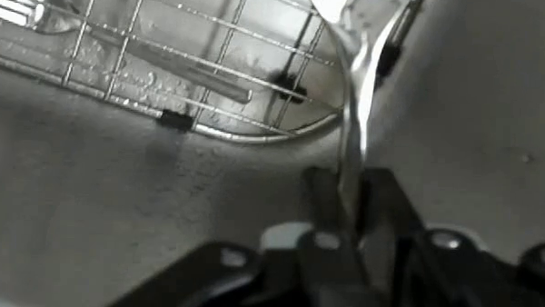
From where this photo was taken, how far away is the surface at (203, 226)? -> ~0.358 metres
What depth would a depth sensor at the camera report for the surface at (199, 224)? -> ~0.358 metres
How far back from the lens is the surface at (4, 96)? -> ~0.386 metres
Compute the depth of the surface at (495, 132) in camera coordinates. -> ~0.350 metres
